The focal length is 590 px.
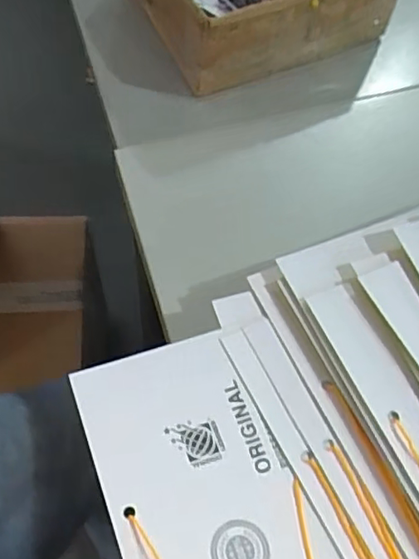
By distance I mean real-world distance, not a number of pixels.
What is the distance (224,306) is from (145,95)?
210mm

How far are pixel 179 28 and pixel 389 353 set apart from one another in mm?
259

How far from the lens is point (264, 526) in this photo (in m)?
0.284

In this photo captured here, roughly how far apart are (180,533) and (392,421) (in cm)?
11.9

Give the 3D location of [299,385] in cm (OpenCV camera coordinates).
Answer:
(4.8, 5.8, 31.8)

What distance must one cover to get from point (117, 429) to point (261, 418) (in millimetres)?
76

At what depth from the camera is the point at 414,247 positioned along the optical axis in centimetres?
34.1

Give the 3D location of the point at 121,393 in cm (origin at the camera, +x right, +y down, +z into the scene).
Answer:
(-4.7, 6.1, 30.8)

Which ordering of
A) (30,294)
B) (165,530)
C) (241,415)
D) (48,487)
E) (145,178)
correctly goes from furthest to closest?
(30,294)
(48,487)
(145,178)
(241,415)
(165,530)

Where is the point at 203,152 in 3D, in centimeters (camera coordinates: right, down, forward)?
(-0.5, -9.3, 44.1)

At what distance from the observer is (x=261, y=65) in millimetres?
454

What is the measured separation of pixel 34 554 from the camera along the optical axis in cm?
46.3

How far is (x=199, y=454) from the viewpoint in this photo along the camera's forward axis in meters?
0.298

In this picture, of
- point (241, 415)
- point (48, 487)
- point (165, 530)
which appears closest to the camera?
point (165, 530)

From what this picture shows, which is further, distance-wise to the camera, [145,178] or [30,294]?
[30,294]

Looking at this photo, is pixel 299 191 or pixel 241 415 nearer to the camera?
pixel 241 415

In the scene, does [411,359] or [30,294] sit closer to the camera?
[411,359]

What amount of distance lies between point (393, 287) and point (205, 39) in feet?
0.692

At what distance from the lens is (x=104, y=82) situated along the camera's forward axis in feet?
1.550

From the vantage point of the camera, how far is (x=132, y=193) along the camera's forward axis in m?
0.430

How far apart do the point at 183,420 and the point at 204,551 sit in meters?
0.064

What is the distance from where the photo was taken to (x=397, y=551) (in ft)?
0.922

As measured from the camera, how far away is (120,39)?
495 millimetres
